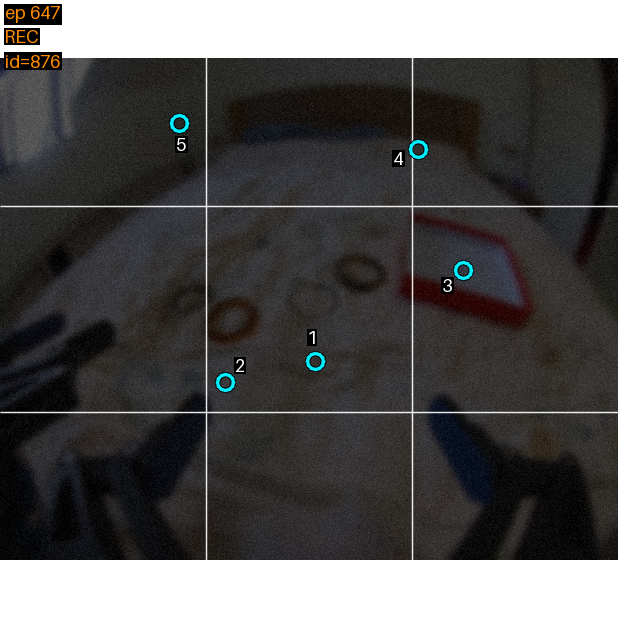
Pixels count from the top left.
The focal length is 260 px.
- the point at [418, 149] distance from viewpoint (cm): 115.6
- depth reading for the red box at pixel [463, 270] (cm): 37.7
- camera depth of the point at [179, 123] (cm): 155.4
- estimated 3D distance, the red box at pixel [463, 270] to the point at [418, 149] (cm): 120.0
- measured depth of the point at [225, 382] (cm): 25.5
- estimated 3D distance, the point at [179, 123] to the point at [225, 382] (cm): 234.8
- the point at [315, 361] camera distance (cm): 28.5
